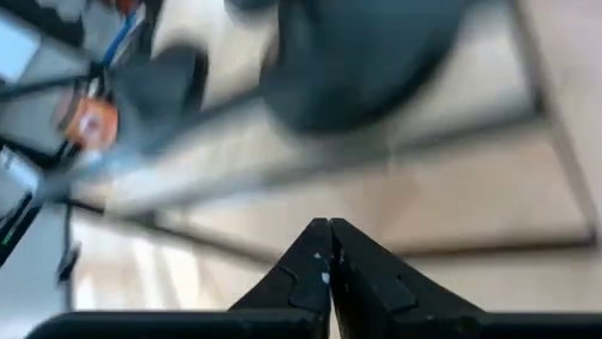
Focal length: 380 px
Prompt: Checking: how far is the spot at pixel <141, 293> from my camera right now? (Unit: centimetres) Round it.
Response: Around 41 centimetres

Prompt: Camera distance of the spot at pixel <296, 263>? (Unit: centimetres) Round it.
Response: Around 8 centimetres

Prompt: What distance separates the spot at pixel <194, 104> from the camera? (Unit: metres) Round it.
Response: Around 0.17 metres

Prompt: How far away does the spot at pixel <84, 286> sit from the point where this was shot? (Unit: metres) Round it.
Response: Around 0.50 metres

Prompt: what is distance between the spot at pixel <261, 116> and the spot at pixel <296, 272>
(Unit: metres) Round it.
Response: Around 0.08 metres

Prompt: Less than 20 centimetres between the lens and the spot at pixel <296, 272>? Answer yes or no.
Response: Yes

